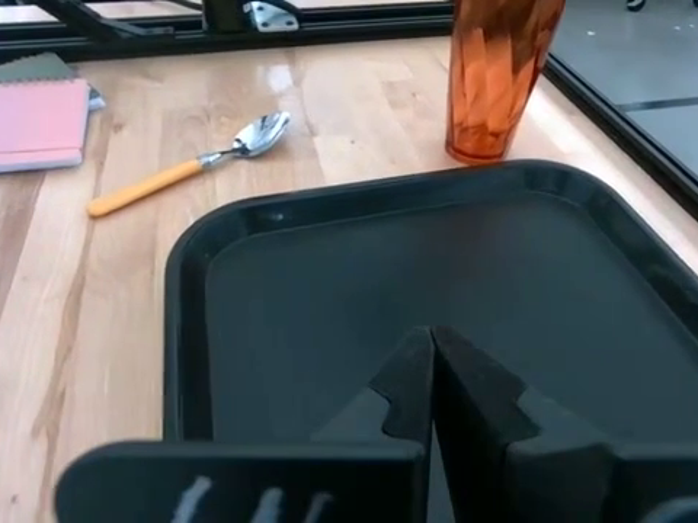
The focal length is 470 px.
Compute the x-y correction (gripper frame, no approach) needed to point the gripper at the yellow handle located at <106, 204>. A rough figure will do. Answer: left by 0.23 metres; down by 0.03 metres
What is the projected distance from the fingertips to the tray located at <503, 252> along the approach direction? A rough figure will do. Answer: 0.25 metres
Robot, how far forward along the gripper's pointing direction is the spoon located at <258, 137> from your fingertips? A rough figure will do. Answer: 0.35 metres
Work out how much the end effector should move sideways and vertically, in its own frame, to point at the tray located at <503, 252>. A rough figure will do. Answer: right by 0.08 metres; down by 0.06 metres
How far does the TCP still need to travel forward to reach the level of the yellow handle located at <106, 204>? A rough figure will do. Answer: 0.27 metres
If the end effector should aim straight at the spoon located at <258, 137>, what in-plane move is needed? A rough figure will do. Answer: left by 0.13 metres; up by 0.01 metres
